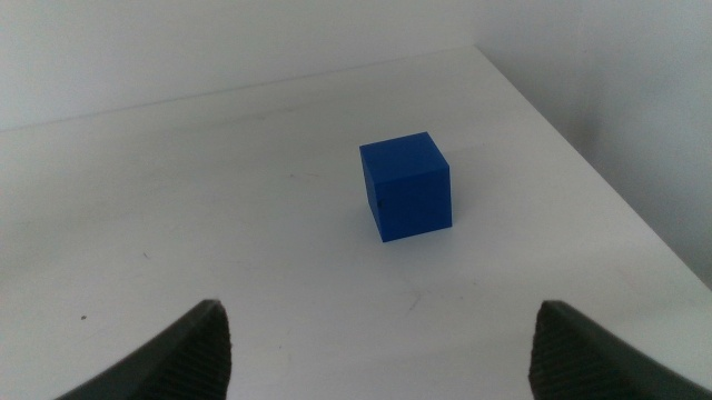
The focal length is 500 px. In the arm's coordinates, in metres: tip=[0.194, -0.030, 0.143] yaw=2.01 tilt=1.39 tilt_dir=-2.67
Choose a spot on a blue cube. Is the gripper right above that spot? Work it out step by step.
Blue cube: pixel (406, 168)
Spot straight below the gripper: below the image
Offset right in the image ≈ 0.017 m
Offset up in the image ≈ 0.206 m
Image right, in the arm's axes = (cos(yaw), sin(yaw)) = (cos(2.01), sin(2.01)) = (-0.425, 0.905)
Image up, in the arm's axes = (-sin(yaw), cos(yaw)) = (-0.905, -0.425)
Move = offset right × image right + offset up × image up = 0.017 × (-0.425, 0.905) + 0.206 × (-0.905, -0.425) = (-0.194, -0.072) m
Target = tip + move = (0.194, -0.030) + (-0.194, -0.072) = (0.000, -0.102) m
Length of the move = √((-0.194)² + (-0.072)²) = 0.207 m
Lined up (within 0.02 m)? 0.207 ≥ 0.02, so no
